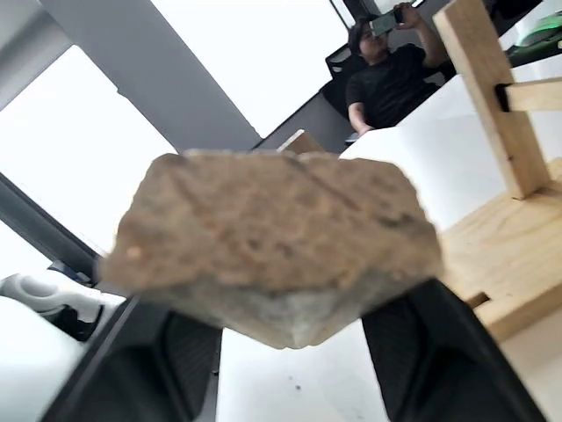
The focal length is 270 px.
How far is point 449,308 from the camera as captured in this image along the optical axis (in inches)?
2.36

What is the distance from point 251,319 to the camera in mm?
63

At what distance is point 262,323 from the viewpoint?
0.065m

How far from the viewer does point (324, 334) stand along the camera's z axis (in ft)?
0.260

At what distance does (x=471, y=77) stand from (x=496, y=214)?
0.473 ft

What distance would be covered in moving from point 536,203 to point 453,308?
0.304 meters

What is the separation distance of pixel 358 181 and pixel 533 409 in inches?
2.03

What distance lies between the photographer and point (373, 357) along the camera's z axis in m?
0.081

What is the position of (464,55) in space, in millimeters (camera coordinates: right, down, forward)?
(166, -155, 244)

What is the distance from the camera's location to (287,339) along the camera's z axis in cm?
7.7

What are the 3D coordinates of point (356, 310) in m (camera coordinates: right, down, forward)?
(0.018, 0.022, 0.067)

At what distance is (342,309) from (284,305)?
0.64 inches

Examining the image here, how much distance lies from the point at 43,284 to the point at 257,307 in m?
0.402

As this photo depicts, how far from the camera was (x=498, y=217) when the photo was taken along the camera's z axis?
287mm

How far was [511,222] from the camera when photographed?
27.1cm

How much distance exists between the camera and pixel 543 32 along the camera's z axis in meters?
0.600

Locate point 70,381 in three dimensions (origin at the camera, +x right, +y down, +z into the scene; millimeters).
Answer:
(-39, 29, 49)
